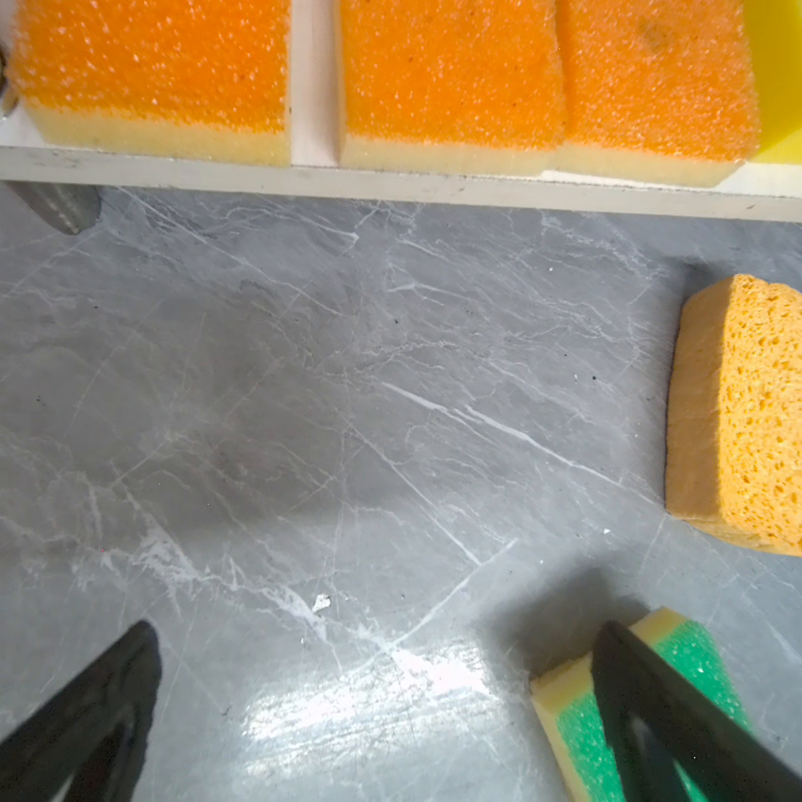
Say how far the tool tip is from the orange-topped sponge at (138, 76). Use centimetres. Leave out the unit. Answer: 14.5
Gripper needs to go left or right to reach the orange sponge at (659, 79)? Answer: right
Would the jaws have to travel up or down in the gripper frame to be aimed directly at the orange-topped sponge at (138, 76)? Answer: up
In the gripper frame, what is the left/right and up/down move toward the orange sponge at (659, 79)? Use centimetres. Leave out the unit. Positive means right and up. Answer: (9.4, 10.8)
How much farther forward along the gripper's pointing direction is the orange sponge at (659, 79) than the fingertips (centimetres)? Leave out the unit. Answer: 11.1
